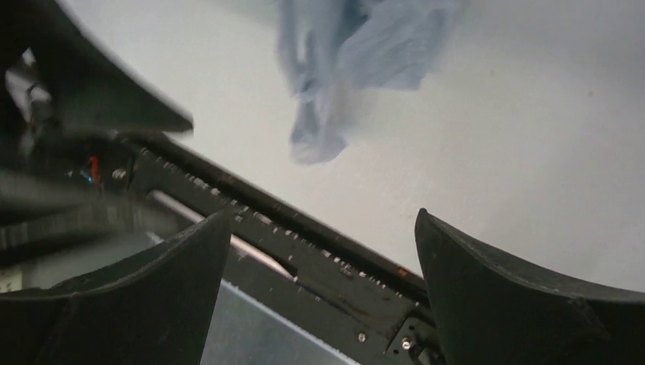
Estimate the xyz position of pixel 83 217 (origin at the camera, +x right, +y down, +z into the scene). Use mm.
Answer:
(-117, 17, 157)

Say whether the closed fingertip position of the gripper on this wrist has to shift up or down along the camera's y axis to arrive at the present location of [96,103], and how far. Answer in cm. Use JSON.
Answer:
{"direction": "up", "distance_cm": 6.7}

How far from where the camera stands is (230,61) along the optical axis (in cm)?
37.3

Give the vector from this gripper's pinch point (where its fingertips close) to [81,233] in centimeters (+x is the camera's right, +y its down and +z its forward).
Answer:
(-11.8, 0.8, 1.0)

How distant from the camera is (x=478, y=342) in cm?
8.9

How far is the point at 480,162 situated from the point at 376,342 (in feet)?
0.79

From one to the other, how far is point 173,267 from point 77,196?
100 millimetres

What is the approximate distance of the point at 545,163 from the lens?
0.29m

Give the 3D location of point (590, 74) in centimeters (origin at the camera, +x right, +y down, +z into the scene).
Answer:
(21.3, -8.7, 26.1)

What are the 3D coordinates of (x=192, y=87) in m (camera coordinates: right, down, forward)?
(-0.163, -0.117, 0.400)

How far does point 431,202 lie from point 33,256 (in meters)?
0.30

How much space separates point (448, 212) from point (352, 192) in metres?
0.10

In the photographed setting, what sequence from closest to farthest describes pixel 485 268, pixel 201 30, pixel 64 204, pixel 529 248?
pixel 485 268
pixel 64 204
pixel 529 248
pixel 201 30

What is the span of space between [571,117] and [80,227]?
35.4 centimetres

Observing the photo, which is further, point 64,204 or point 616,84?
point 616,84

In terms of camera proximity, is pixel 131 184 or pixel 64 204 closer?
pixel 64 204

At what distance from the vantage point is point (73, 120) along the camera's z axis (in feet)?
0.69

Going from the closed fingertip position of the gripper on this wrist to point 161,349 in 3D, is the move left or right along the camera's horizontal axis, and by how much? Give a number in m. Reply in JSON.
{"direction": "left", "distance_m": 0.042}

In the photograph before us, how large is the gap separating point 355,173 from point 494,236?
0.15 metres

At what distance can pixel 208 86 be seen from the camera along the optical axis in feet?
1.28

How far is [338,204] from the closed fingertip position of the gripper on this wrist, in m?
0.22

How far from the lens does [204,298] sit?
117 millimetres

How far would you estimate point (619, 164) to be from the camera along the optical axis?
0.882 ft

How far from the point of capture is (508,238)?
1.030ft

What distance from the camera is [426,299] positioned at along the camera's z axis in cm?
36.3

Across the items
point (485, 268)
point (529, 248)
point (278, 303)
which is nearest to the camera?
point (485, 268)

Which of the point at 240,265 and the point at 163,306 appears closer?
the point at 163,306
